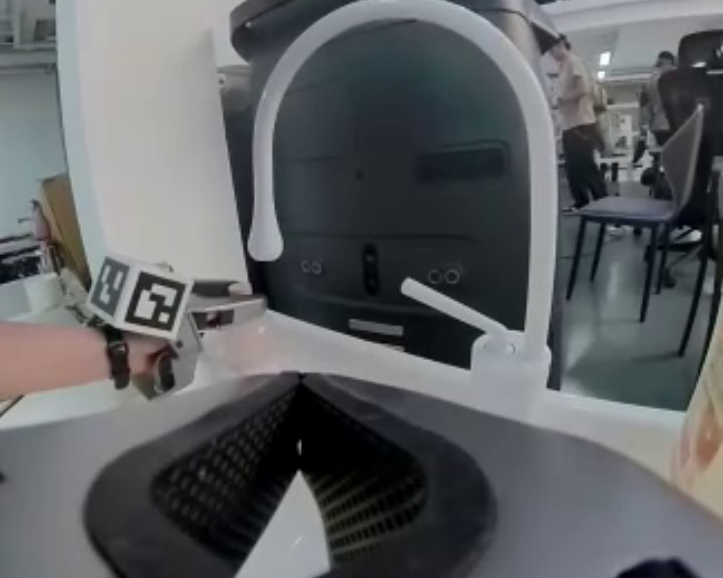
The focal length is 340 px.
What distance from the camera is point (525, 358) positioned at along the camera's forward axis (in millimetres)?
232

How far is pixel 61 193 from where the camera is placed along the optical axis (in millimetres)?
1023

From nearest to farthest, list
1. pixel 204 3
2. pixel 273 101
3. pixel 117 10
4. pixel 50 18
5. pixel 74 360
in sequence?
pixel 273 101 → pixel 74 360 → pixel 117 10 → pixel 204 3 → pixel 50 18

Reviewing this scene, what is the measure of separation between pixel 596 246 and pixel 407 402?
1936mm

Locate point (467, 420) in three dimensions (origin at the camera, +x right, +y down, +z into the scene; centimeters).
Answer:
(2.8, 3.5, 8.9)

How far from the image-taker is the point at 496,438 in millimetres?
80

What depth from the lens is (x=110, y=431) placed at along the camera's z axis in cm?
6.6

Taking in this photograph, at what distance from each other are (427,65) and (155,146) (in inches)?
16.56

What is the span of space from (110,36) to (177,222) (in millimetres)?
307

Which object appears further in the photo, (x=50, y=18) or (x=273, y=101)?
(x=50, y=18)

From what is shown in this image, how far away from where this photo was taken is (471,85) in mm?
395

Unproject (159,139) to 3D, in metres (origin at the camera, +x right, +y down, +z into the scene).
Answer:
(-0.305, -0.219, 0.419)

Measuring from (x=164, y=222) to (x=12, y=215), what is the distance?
3660mm

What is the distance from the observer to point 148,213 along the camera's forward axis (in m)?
0.435

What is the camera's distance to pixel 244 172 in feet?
2.105

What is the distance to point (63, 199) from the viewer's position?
1036mm

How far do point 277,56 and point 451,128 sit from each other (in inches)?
12.74

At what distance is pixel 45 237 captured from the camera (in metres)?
1.220

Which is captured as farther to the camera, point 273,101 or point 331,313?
point 331,313

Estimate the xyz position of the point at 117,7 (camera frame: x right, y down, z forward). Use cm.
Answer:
(-34.9, -39.8, 30.1)

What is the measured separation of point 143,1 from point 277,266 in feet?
1.734

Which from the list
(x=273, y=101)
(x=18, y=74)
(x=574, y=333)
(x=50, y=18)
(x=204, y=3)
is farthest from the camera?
(x=18, y=74)

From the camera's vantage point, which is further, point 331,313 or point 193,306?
point 331,313
